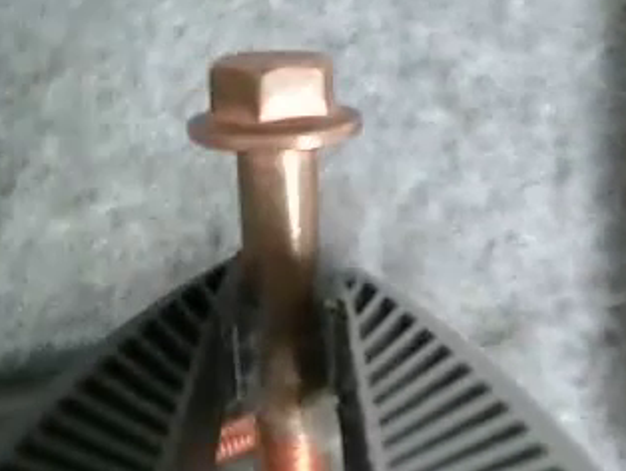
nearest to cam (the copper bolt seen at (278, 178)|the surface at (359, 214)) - The copper bolt seen at (278, 178).
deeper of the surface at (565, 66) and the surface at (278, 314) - The surface at (565, 66).
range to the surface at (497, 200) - 22.0 centimetres.
